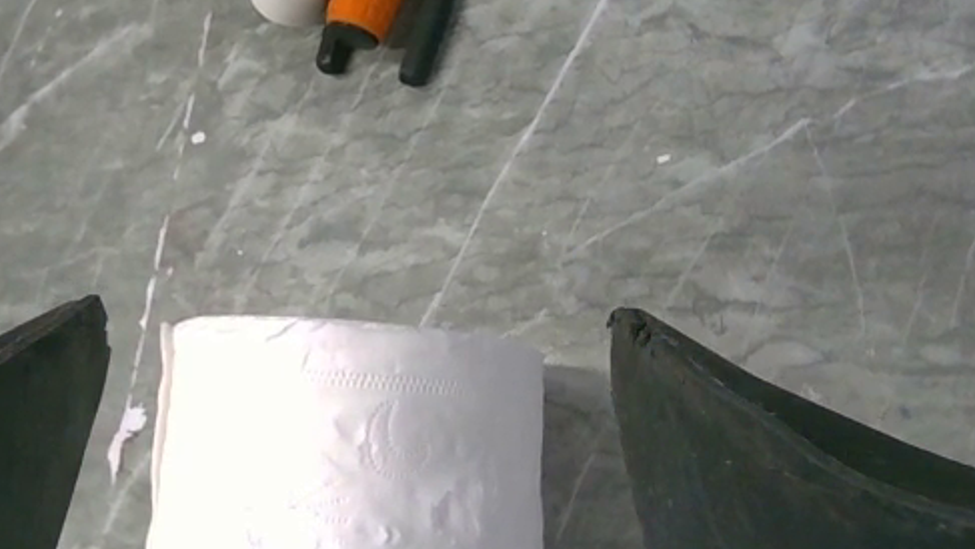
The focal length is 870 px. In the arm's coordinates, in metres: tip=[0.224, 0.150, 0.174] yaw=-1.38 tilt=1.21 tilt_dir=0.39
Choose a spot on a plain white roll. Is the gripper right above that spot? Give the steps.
Plain white roll: at (347, 533)
Going straight down, the gripper lands at: (544, 384)
Gap right in the picture ≈ -0.035 m
Gap up in the picture ≈ -0.038 m
Picture right, in the arm's axes = (cos(yaw), sin(yaw)) = (cos(-1.38), sin(-1.38)) = (0.190, -0.982)
Picture up, in the arm's axes = (-sin(yaw), cos(yaw)) = (0.982, 0.190)
Move = gap right × picture right + gap up × picture up = -0.035 × (0.190, -0.982) + (-0.038) × (0.982, 0.190) = (-0.044, 0.027) m
Goal = tip + move = (0.224, 0.150) + (-0.044, 0.027) = (0.180, 0.177) m
Distance to move = √((-0.044)² + 0.027²) = 0.052 m
Lined up (within 0.02 m)? 0.052 ≥ 0.02, so no
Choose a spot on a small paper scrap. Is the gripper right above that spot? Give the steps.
Small paper scrap: at (135, 417)
Going straight down, the gripper lands at: (544, 384)
Gap right in the picture ≈ -0.195 m
Gap up in the picture ≈ -0.001 m
Picture right, in the arm's axes = (cos(yaw), sin(yaw)) = (cos(-1.38), sin(-1.38)) = (0.190, -0.982)
Picture up, in the arm's axes = (-sin(yaw), cos(yaw)) = (0.982, 0.190)
Move = gap right × picture right + gap up × picture up = -0.195 × (0.190, -0.982) + (-0.001) × (0.982, 0.190) = (-0.038, 0.191) m
Goal = tip + move = (0.224, 0.150) + (-0.038, 0.191) = (0.186, 0.341) m
Distance to move = √((-0.038)² + 0.191²) = 0.195 m
Lined up (within 0.02 m)? 0.195 ≥ 0.02, so no
